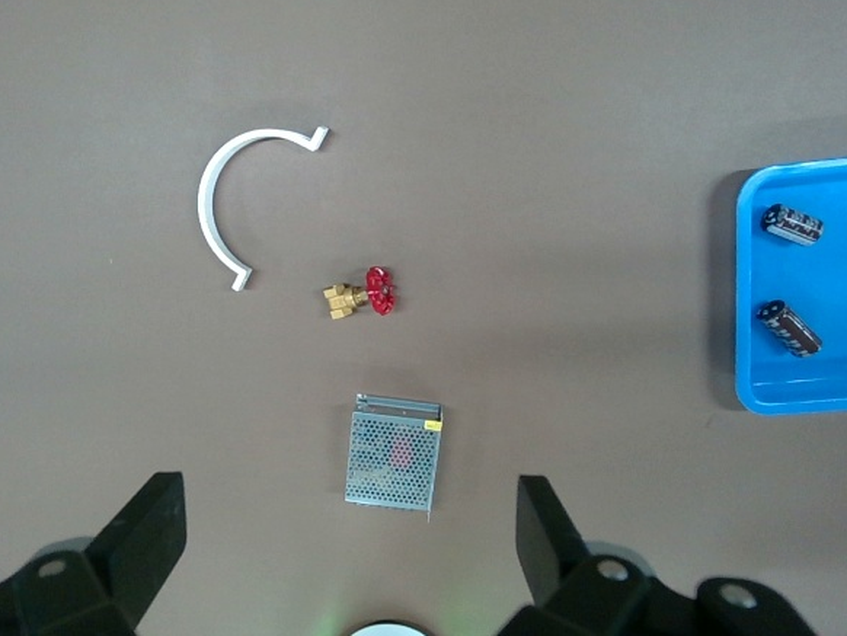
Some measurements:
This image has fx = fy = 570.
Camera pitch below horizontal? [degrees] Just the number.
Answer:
77
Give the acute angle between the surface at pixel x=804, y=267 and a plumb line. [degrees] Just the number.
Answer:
90
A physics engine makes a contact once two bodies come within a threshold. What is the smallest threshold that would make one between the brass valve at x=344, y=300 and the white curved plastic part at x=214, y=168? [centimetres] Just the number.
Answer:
7.9
